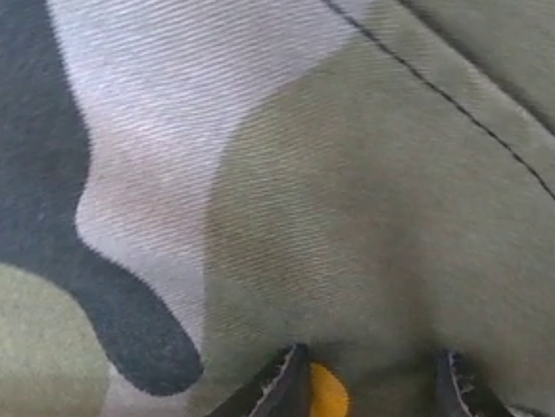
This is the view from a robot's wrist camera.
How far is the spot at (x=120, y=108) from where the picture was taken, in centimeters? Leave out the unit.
13

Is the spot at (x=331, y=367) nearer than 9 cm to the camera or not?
No.

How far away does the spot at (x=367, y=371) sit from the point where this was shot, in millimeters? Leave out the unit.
147

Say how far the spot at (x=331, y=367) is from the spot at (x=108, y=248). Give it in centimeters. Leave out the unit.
5

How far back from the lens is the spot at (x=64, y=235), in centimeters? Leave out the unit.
14

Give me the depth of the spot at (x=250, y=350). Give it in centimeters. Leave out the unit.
15

